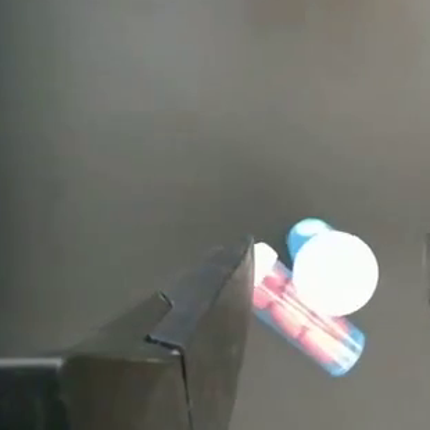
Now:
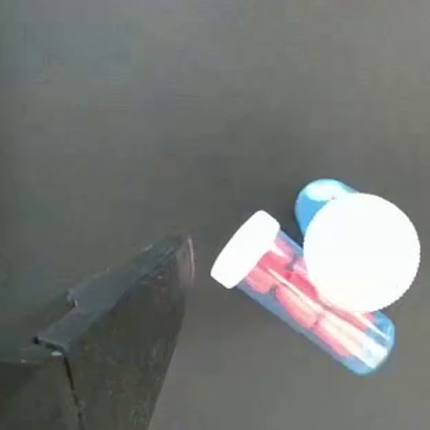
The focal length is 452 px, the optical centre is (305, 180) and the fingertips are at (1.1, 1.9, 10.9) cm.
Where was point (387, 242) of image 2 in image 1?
[356, 272]
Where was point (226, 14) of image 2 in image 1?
[234, 80]
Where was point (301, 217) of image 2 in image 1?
[291, 246]
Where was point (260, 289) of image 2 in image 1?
[259, 305]
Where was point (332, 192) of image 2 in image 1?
[316, 229]
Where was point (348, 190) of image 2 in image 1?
[329, 228]
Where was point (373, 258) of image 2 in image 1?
[345, 280]
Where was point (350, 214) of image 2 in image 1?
[329, 249]
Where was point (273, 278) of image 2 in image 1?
[270, 296]
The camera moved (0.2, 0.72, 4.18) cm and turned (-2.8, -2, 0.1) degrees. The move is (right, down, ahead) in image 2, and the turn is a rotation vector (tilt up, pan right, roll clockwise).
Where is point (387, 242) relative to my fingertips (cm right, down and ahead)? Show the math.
In image 1: (356, 272)
Lens distortion: small, but the parallax is too slight for a reliable depth
Depth ≈ 11.7 cm
Right of the camera = (x − centre x) × depth / focal length = (387 − 305) × 11.7 / 452 = 2.1 cm
Down from the camera = (y − centre y) × depth / focal length = (242 − 180) × 11.7 / 452 = 1.6 cm
Offset = (right, down, depth) − fingertips = (2.1, 1.6, 11.7) − (1.1, 1.9, 10.9) = (1.0, -0.3, 0.8) cm
Between the fingers? maybe
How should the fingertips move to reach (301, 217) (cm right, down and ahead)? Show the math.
In image 1: (291, 246)
Lens distortion: small
With the camera's turn undone = (291, 246) rotated by (2.8, 2, -0.1) degrees = (307, 224)
Parallax in y = 224 − 217 = 7 px, too small to triangulate
Depth ≈ 15.9 cm
Right of the camera = (x − centre x) × depth / focal length = (301 − 305) × 15.9 / 452 = -0.1 cm
Down from the camera = (y − centre y) × depth / focal length = (217 − 180) × 15.9 / 452 = 1.3 cm
Offset = (right, down, depth) − fingertips = (-0.1, 1.3, 15.9) − (1.1, 1.9, 10.9) = (-1.2, -0.6, 5.0) cm
Between the fingers? no
